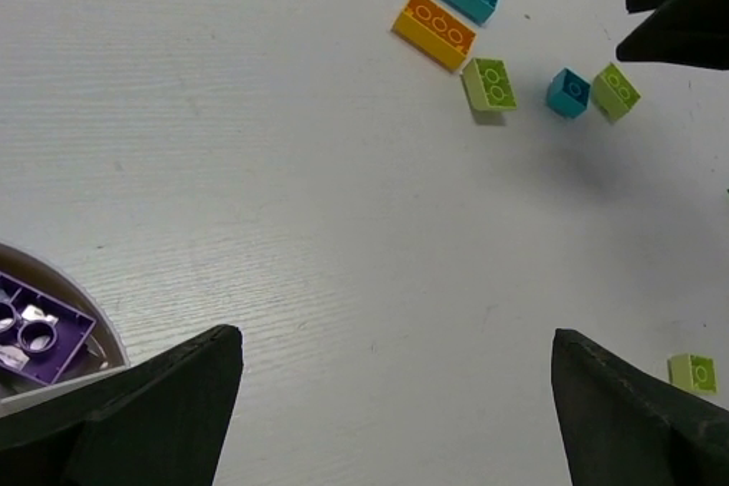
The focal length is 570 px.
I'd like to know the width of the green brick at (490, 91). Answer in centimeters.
3.8 cm
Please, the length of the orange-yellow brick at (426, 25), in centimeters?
6.3 cm
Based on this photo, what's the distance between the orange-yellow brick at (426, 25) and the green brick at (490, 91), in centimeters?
7.5 cm
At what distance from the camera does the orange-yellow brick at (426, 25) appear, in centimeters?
46.4 cm
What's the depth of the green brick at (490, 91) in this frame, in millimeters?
467 mm
